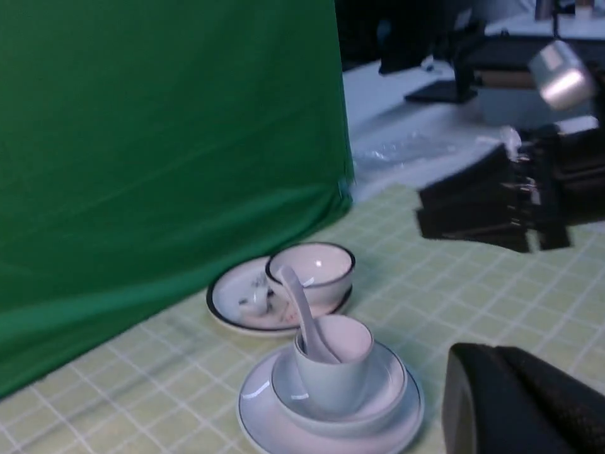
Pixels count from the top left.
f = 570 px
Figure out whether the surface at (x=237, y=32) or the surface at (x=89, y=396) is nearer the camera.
the surface at (x=89, y=396)
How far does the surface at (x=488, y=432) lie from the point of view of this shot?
approximately 8.7 centimetres
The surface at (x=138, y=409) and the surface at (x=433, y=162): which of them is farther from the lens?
the surface at (x=433, y=162)
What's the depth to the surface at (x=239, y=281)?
approximately 76.7 centimetres
